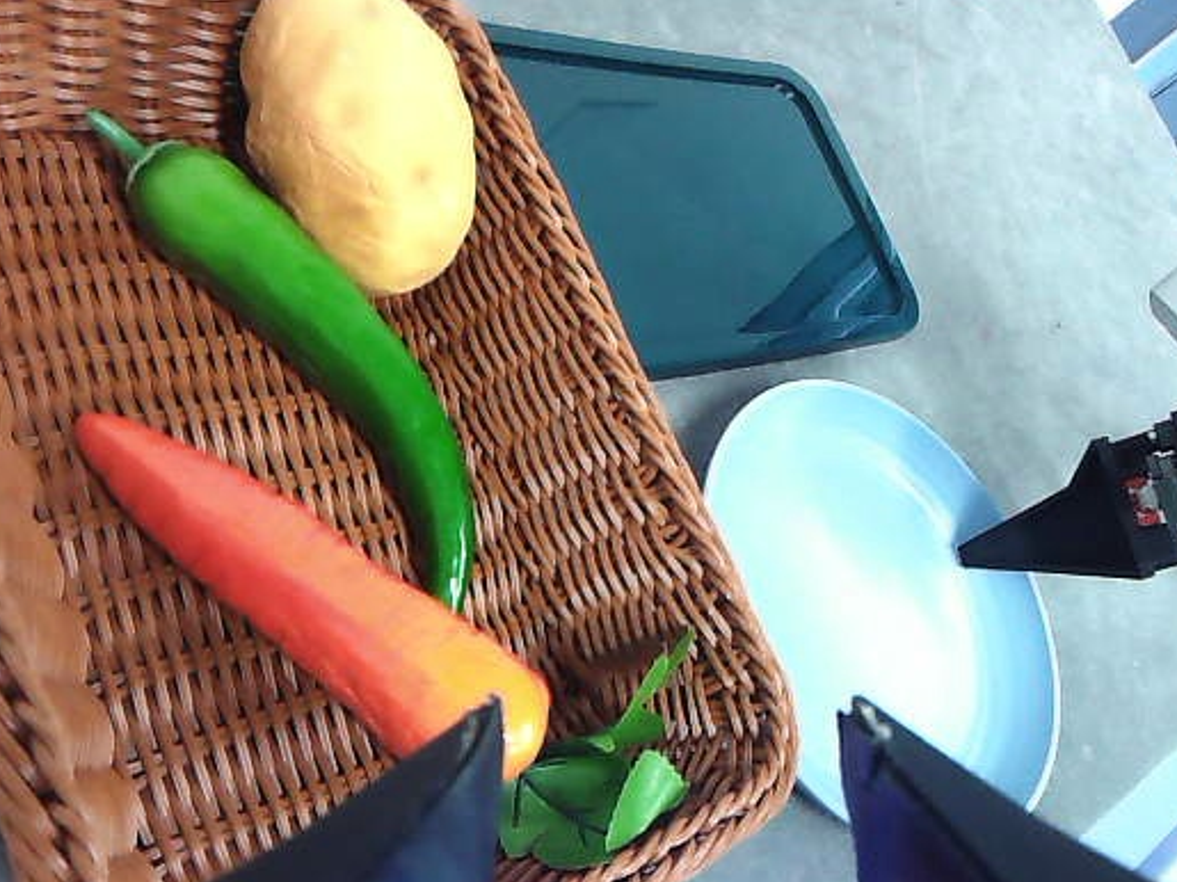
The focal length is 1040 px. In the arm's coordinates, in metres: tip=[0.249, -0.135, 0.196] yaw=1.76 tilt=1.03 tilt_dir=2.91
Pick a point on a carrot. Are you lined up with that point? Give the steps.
Carrot: pixel (305, 588)
Where the gripper would land if lowered vertically: (683, 774)
Offset right in the image ≈ -0.017 m
Offset up in the image ≈ 0.083 m
Image right, in the arm's axes = (cos(yaw), sin(yaw)) = (cos(1.76), sin(1.76)) = (-0.188, 0.982)
Image up, in the arm's axes = (-sin(yaw), cos(yaw)) = (-0.982, -0.188)
Move = offset right × image right + offset up × image up = -0.017 × (-0.188, 0.982) + 0.083 × (-0.982, -0.188) = (-0.078, -0.032) m
Target = tip + move = (0.249, -0.135) + (-0.078, -0.032) = (0.171, -0.167) m
Distance to move = √((-0.078)² + (-0.032)²) = 0.084 m
Lined up (within 0.02 m)? 0.084 ≥ 0.02, so no
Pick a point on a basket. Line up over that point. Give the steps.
Basket: pixel (615, 501)
Where the gripper would land if lowered vertically: (683, 774)
Offset right in the image ≈ 0.071 m (measured in the arm's xy plane; from this camera angle, the point appears left of the landing spot)
Offset up in the image ≈ 0.137 m
Image right, in the arm's axes = (cos(yaw), sin(yaw)) = (cos(1.76), sin(1.76)) = (-0.188, 0.982)
Image up, in the arm's axes = (-sin(yaw), cos(yaw)) = (-0.982, -0.188)
Move = offset right × image right + offset up × image up = 0.071 × (-0.188, 0.982) + 0.137 × (-0.982, -0.188) = (-0.148, 0.044) m
Target = tip + move = (0.249, -0.135) + (-0.148, 0.044) = (0.101, -0.091) m
Distance to move = √((-0.148)² + 0.044²) = 0.154 m
Already lined up (within 0.02 m)? 0.154 ≥ 0.02, so no
